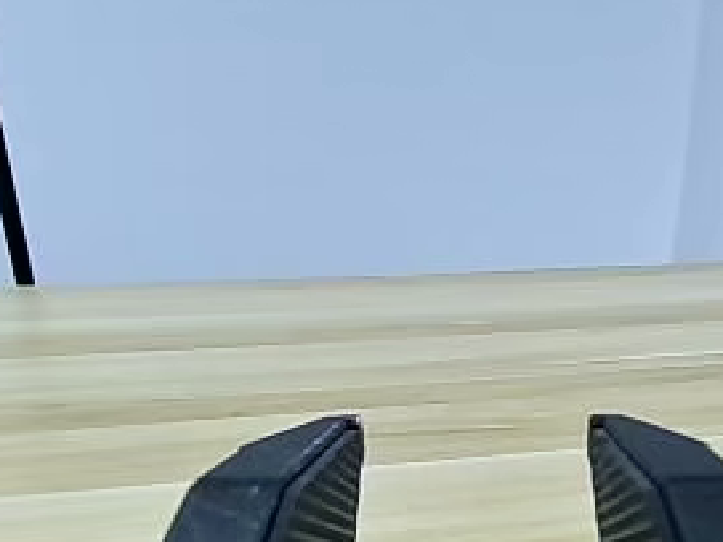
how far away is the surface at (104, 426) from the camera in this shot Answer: Depth: 0.480 meters.
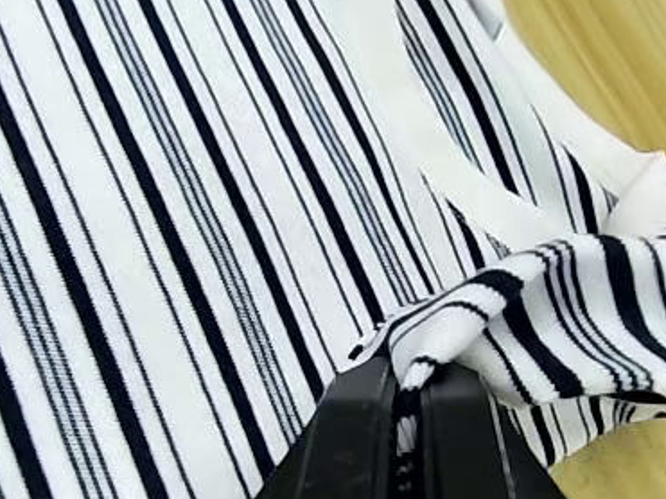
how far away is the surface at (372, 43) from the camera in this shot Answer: Depth: 0.162 meters.
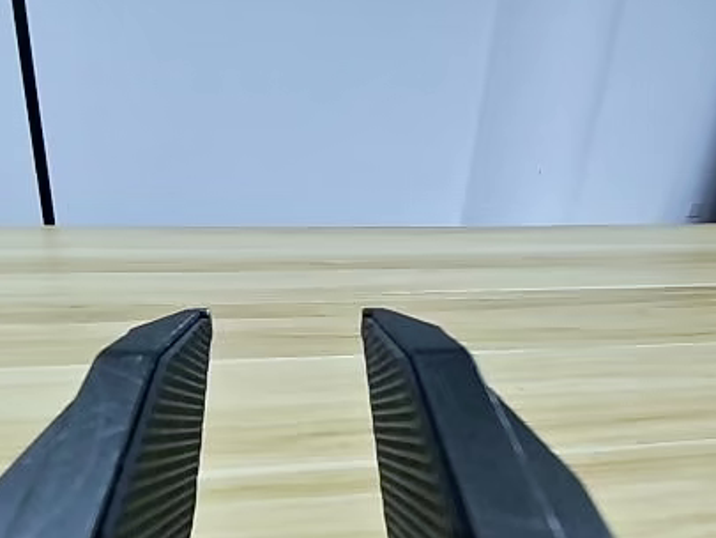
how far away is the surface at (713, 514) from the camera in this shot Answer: Depth: 0.292 meters.
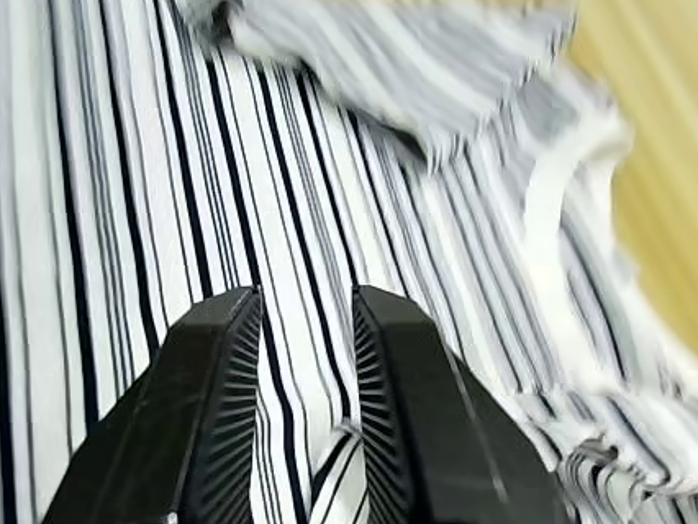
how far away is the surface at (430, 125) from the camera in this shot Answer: Depth: 0.221 meters.
